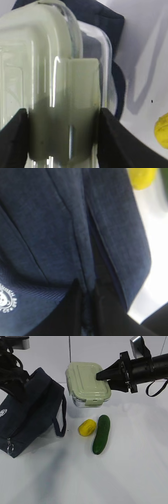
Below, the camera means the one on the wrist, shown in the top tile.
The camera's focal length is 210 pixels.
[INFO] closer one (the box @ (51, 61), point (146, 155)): point (146, 155)
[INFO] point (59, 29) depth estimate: 4 inches
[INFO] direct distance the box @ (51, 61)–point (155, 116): 10 inches
